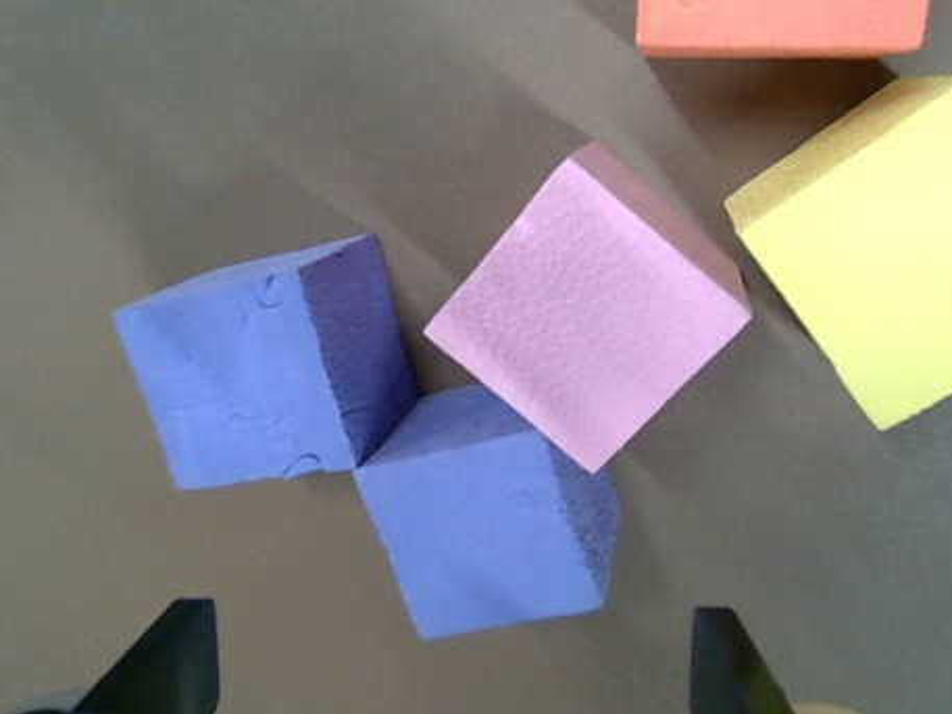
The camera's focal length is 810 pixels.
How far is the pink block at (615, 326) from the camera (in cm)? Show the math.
Actual size: about 5.9 cm
Edge pixels: (504, 233), (684, 384)
Apparent size = sqrt((684 - 504)^2 + (384 - 233)^2) = 235 px
Depth = focal length * actual size / apparent size = 810 * 5.9 / 235 = 20.3 cm
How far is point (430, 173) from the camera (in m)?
0.27
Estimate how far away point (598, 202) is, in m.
0.19
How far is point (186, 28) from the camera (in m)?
0.27
